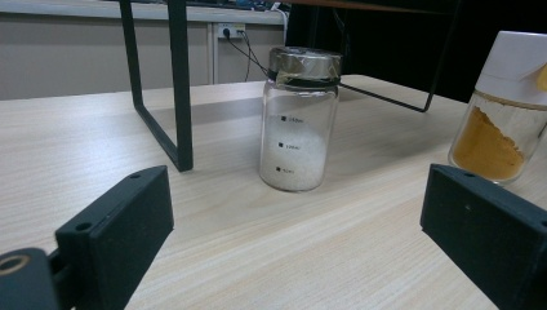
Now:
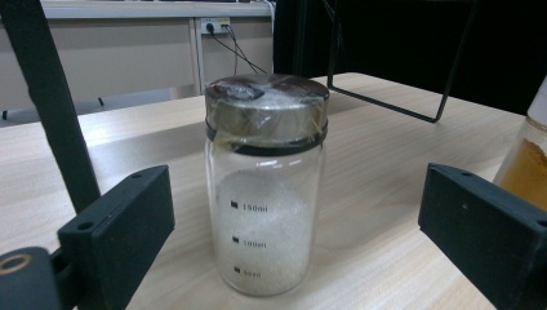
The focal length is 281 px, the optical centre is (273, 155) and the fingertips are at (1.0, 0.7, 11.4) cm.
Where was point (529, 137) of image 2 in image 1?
[476, 104]
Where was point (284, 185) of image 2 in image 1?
[313, 108]
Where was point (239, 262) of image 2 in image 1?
[280, 163]
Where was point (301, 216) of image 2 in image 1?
[322, 132]
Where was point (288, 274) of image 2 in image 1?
[310, 175]
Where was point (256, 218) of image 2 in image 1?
[295, 129]
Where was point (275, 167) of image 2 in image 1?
[309, 96]
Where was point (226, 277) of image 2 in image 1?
[268, 179]
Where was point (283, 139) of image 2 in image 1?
[317, 76]
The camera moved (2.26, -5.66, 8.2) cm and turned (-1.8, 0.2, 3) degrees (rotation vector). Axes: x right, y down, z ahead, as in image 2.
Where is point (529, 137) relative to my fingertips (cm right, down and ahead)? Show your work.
In image 1: (476, 104)
Lens distortion: small
Without the rotation = (476, 104) rotated by (1.8, -0.2, -3) degrees = (473, 84)
Disparity in x = 473 − 529 = -56 px
Pixels from centre = 473 − 273 = 200 px
Depth = (focal length × move right − pixels from centre × move ahead) / disparity = (281 × 2.26 − 200 × 8.2) / (-56) = (635.06 − 1640) / (-56) = -1004.94 / (-56) = 17.9 cm
Right of the camera ≈ 16.5 cm
Down from the camera ≈ -1.1 cm
Offset = (right, down, depth) − fingertips = (16.5, -1.1, 17.9) − (1.0, 0.7, 11.4) = (15.5, -1.8, 6.5) cm
Between the fingers? no
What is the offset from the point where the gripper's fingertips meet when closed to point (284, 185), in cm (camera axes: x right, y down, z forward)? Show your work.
In image 1: (313, 108)
Lens distortion: small
Without the rotation = (313, 108) rotated by (1.8, -0.2, -3) degrees = (309, 97)
Disparity in y = 97 − 185 = -88 px
Pixels from centre = 97 − 155 = -58 px
Depth = (focal length × move down − pixels from centre × move ahead) / disparity = (281 × (-5.66) − (-58) × 8.2) / (-88) = (-1590.46 − (-475.6)) / (-88) = -1114.86 / (-88) = 12.7 cm
Right of the camera = (x − centre x) × depth / focal length = (284 − 273) × 12.7 / 281 = 0.5 cm
Down from the camera = (y − centre y) × depth / focal length = (185 − 155) × 12.7 / 281 = 1.4 cm
Offset = (right, down, depth) − fingertips = (0.5, 1.4, 12.7) − (1.0, 0.7, 11.4) = (-0.5, 0.7, 1.3) cm
Between the fingers? maybe
